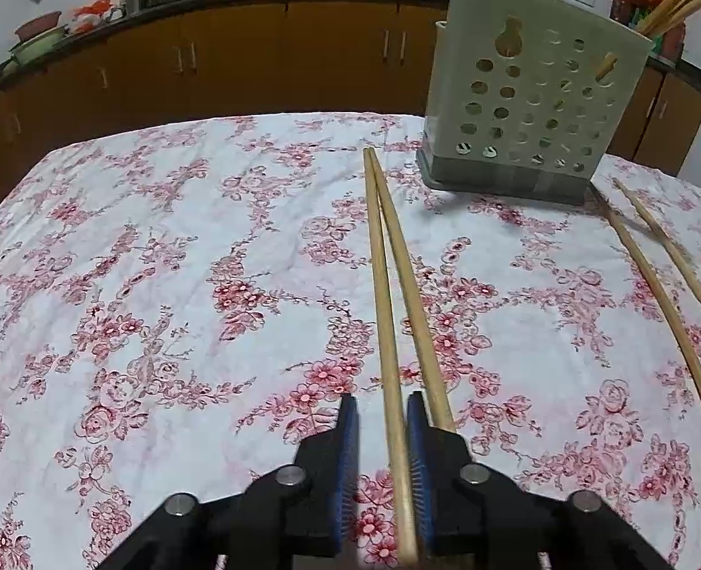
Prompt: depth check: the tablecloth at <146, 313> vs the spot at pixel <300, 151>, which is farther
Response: spot at pixel <300, 151>

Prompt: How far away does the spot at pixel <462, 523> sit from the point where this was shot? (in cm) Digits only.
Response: 5.8

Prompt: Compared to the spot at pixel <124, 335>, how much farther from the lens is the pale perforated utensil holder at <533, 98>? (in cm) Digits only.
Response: 3.5

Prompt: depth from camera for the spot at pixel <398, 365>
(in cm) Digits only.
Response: 14.5

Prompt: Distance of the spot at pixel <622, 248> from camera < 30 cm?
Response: Yep

